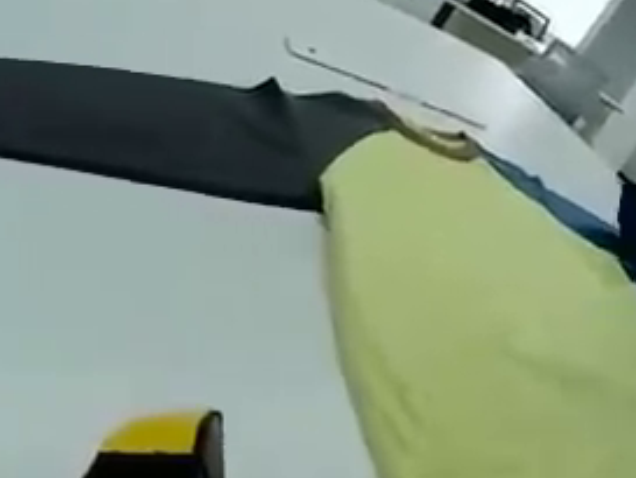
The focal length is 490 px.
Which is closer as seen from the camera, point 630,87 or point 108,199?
point 108,199

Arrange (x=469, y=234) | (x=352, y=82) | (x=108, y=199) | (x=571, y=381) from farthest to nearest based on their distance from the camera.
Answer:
1. (x=352, y=82)
2. (x=469, y=234)
3. (x=571, y=381)
4. (x=108, y=199)

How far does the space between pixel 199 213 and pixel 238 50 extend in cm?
25.0

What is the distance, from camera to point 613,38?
11.795 ft

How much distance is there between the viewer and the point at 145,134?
0.940 ft

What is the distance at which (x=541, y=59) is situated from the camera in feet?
8.725

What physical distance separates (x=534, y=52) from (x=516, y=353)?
9.667ft

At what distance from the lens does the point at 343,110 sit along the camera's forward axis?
0.440 meters

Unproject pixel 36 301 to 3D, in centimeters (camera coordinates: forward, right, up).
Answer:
(17.4, -11.7, -2.6)

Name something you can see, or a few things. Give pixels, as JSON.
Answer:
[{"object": "strip", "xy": [383, 87]}]

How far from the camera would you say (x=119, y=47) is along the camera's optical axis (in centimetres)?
35.0

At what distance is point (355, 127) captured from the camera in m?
0.426

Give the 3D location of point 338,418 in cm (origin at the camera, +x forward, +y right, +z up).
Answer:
(19.9, 0.6, -7.5)

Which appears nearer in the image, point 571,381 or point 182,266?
point 182,266

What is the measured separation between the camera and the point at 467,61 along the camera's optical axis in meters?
0.969

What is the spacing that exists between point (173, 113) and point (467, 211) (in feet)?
0.803

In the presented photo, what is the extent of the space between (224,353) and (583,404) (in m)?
0.216

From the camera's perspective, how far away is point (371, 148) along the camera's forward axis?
403 mm
